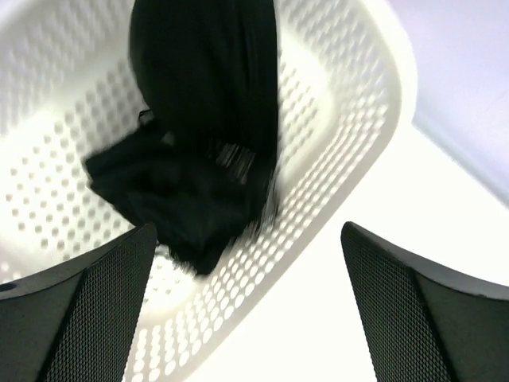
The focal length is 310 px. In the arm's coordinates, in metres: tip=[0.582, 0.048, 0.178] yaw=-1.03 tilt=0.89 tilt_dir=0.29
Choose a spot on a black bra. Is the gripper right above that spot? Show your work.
Black bra: at (199, 158)
Where the gripper would land: (214, 214)
Offset right in the image ≈ -0.010 m
Offset up in the image ≈ 0.043 m
Image right, in the arm's axes = (cos(yaw), sin(yaw)) = (cos(-1.03), sin(-1.03)) = (0.515, -0.857)
Image up, in the arm's axes = (-sin(yaw), cos(yaw)) = (0.857, 0.515)
Move = offset right × image right + offset up × image up = -0.010 × (0.515, -0.857) + 0.043 × (0.857, 0.515) = (0.032, 0.031) m
New position = tip + move = (0.582, 0.048) + (0.032, 0.031) = (0.614, 0.079) m
Distance to move = √(0.032² + 0.031²) = 0.045 m
Lined up (within 0.02 m)? 0.045 ≥ 0.02, so no
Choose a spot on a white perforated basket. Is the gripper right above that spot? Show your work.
White perforated basket: at (359, 152)
Where the gripper would land: (214, 214)
Offset right in the image ≈ 0.120 m
Offset up in the image ≈ 0.050 m
Image right, in the arm's axes = (cos(yaw), sin(yaw)) = (cos(-1.03), sin(-1.03)) = (0.515, -0.857)
Image up, in the arm's axes = (-sin(yaw), cos(yaw)) = (0.857, 0.515)
Move = offset right × image right + offset up × image up = 0.120 × (0.515, -0.857) + 0.050 × (0.857, 0.515) = (0.105, -0.077) m
New position = tip + move = (0.582, 0.048) + (0.105, -0.077) = (0.687, -0.029) m
Distance to move = √(0.105² + (-0.077)²) = 0.130 m
Lined up (within 0.02 m)? 0.130 ≥ 0.02, so no
